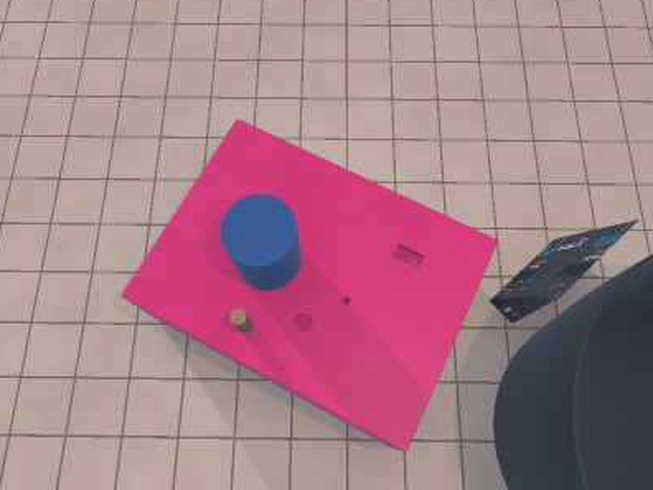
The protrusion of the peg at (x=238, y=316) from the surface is 3 cm.
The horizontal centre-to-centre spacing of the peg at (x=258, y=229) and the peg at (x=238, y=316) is 4 cm.
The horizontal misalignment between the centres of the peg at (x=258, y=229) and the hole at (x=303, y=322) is 4 cm.
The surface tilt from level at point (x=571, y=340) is 88 degrees.
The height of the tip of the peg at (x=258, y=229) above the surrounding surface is 5 cm.
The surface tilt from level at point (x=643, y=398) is 0 degrees.
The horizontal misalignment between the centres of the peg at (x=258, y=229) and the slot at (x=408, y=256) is 8 cm.
